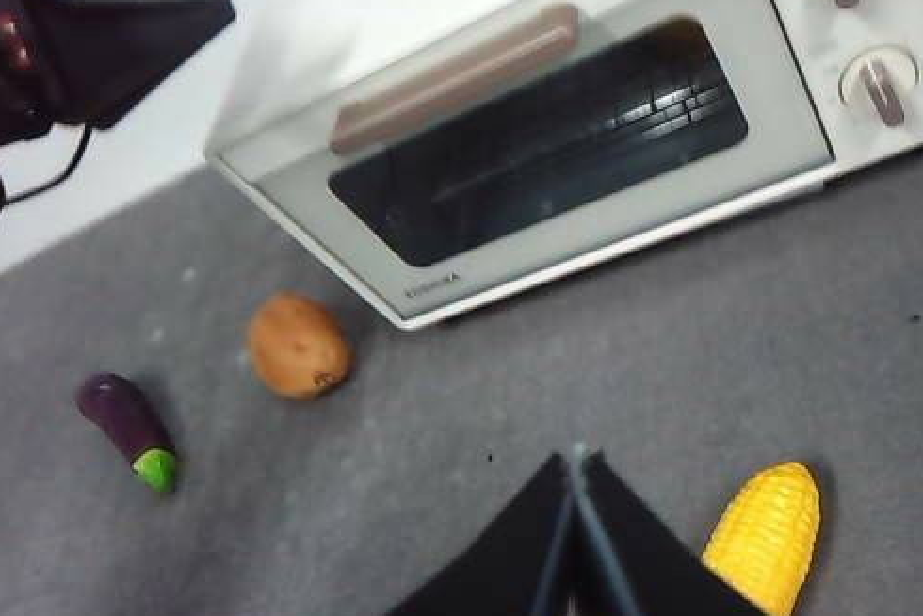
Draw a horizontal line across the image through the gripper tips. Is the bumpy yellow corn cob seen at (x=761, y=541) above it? nope
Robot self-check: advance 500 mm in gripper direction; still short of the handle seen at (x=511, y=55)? nope
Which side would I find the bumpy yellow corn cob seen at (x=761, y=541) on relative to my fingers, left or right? right
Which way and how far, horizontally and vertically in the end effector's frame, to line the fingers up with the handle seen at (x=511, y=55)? left 3.1 cm, then up 4.1 cm
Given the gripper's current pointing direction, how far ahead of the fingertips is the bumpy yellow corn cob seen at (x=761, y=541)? 17.7 cm
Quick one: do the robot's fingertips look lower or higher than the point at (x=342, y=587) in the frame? higher
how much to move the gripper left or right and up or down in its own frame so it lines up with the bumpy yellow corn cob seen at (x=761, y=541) right 7.5 cm, then down 14.5 cm
